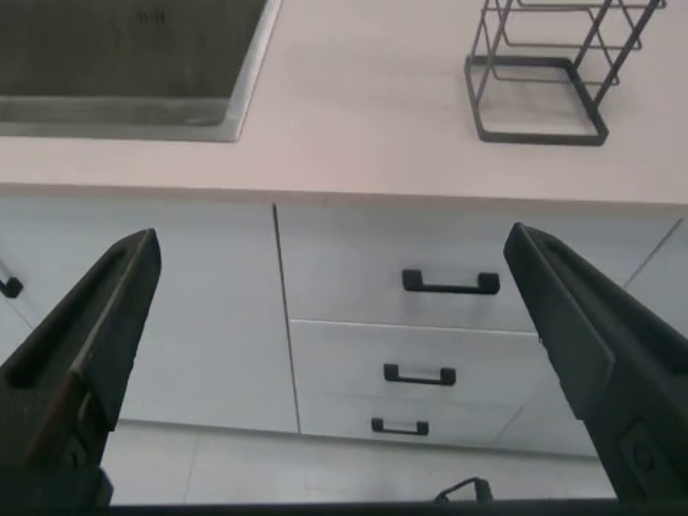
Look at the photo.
how far is it the spot at pixel (171, 106) to the spot at pixel (192, 341)
A) 672 mm
B) 1816 mm
C) 409 mm
D) 1105 mm
C
Is the spot at pixel (429, 462) nearer to the camera than the spot at pixel (498, 145), or the other way round?
A) the spot at pixel (498, 145)
B) the spot at pixel (429, 462)
A
How far off is the spot at pixel (192, 341) from whoever took this picture?
A) 635 mm
B) 2169 mm
C) 1174 mm
A
Measure the spot at pixel (227, 420) to the spot at pixel (429, 462), straight line.
A) 1463 mm
B) 239 mm
C) 800 mm
D) 438 mm
D
Determine whether the spot at pixel (357, 449) is located at a distance greater than 2000 mm from the camera.
A) No
B) Yes
A
What is the direct line distance between the spot at pixel (357, 449) and the spot at pixel (582, 349)?
A) 220 mm
B) 466 mm
C) 990 mm
C
is the spot at pixel (227, 420) closer than 700 mm to the camera
A) No
B) Yes
A
